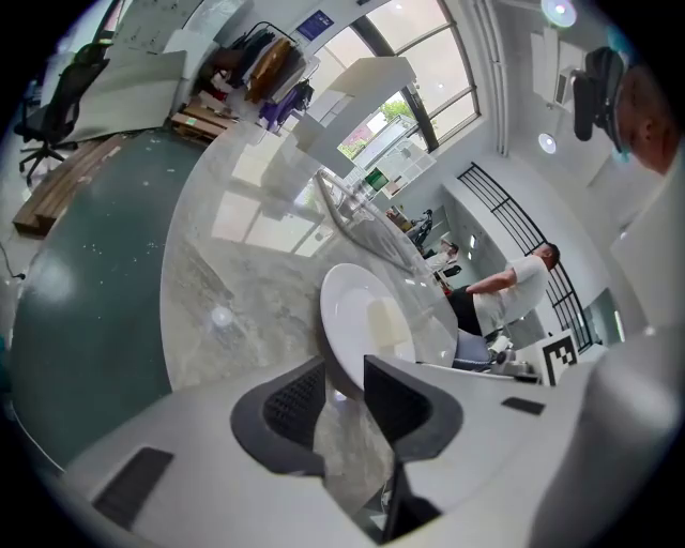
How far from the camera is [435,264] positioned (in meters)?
3.067

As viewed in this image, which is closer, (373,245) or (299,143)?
(373,245)

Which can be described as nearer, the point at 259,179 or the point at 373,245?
the point at 259,179

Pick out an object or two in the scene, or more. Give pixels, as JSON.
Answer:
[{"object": "food", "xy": [384, 320]}, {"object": "plate", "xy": [346, 304]}]

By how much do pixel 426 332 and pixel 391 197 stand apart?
9.942 feet

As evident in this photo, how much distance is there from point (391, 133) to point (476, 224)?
3.314m

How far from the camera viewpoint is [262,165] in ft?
0.647

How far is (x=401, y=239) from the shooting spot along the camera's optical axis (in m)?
0.720

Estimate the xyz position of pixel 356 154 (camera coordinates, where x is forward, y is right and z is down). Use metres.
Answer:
(3.551, 0.310, -3.016)

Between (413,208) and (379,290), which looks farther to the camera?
(413,208)

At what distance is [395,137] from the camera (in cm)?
294.3

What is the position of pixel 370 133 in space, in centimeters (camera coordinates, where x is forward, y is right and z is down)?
(312.9, 62.7, -336.7)

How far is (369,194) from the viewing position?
19.13 inches

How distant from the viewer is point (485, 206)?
3336 mm

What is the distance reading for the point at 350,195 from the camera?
46.5cm

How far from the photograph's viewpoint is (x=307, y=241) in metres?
0.176

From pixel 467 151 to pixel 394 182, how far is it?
2977 millimetres

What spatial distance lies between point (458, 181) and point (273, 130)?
486.8cm
